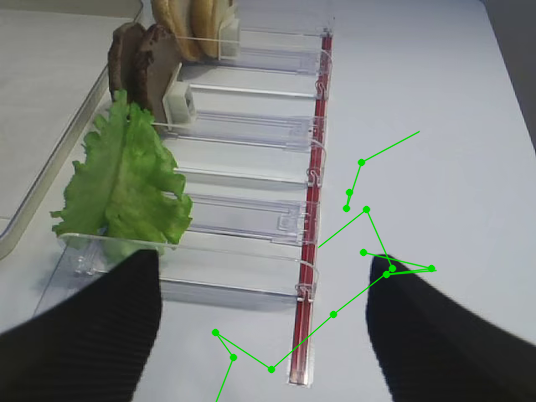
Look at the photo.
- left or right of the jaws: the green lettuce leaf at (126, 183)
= left
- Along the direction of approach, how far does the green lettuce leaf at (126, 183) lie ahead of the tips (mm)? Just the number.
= 161
